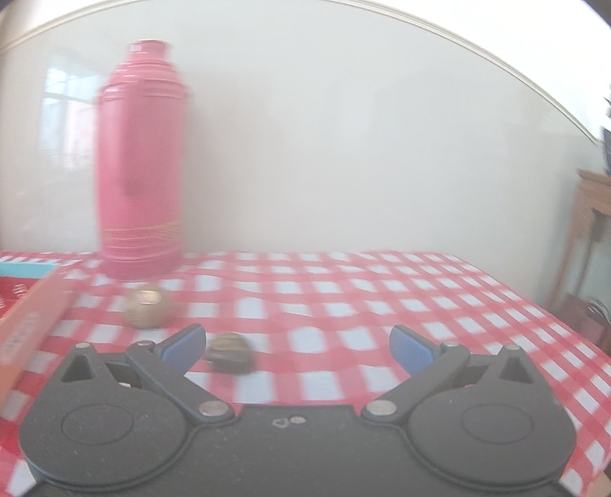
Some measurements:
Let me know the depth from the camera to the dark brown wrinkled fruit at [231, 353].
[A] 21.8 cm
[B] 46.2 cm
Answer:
A
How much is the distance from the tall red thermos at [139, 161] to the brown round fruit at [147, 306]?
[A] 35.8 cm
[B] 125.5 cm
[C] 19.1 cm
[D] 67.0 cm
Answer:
C
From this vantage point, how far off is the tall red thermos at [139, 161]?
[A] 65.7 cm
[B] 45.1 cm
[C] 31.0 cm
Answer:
C
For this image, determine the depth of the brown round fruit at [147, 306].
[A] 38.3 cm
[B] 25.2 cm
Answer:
B
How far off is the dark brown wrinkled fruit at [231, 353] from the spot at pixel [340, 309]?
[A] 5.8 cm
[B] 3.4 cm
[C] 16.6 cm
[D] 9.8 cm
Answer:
C
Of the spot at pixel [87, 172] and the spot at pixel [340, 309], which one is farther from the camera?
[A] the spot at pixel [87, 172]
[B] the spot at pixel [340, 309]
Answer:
A
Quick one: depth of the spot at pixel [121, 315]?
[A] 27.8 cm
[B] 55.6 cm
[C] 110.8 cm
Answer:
A
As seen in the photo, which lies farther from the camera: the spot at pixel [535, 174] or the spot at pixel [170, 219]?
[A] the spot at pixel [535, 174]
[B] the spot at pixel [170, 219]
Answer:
A
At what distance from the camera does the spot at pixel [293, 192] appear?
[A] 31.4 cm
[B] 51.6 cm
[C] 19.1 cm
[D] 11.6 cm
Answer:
B
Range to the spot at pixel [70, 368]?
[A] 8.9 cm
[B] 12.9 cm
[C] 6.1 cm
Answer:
C
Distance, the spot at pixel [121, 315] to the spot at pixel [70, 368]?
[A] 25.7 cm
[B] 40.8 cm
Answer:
A
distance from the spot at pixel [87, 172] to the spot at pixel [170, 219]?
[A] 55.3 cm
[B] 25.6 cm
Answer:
B
